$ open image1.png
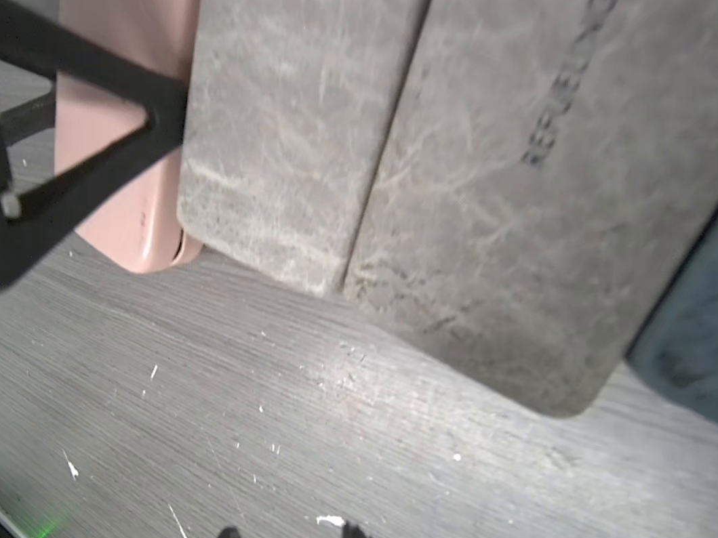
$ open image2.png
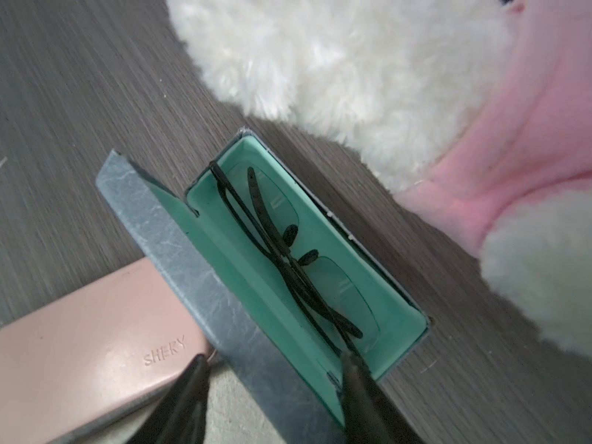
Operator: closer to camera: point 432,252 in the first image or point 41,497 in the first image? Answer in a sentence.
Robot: The nearer one is point 432,252 in the first image.
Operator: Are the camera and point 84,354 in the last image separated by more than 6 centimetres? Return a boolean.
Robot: true
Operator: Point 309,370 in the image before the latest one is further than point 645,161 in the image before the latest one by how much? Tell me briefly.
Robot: Looks like 8.9 centimetres.
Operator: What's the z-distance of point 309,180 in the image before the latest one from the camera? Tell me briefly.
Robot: Around 12.7 centimetres.
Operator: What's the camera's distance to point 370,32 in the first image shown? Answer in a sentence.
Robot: Its depth is about 11.2 centimetres.
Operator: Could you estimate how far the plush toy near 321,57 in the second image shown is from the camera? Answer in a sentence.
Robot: The camera is 7.8 centimetres from the plush toy near 321,57 in the second image shown.
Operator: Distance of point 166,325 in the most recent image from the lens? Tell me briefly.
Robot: About 13.5 centimetres.
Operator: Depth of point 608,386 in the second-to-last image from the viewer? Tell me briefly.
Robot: Depth: 13.6 centimetres.
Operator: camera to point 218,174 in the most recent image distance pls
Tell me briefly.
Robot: Looks like 15.9 centimetres.
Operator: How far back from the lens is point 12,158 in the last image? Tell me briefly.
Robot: 19.9 centimetres, roughly.
